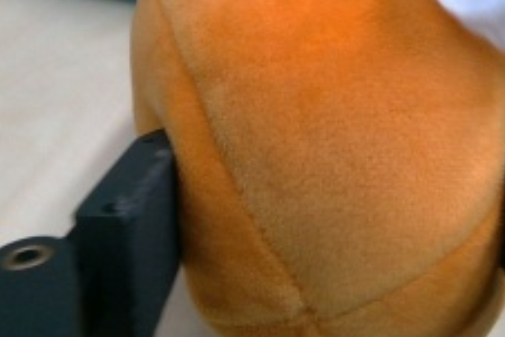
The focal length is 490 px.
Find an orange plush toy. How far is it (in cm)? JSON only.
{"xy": [340, 108], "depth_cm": 7.7}
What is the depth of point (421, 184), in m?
0.077
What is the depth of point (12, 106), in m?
0.209
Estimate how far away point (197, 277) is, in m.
0.090
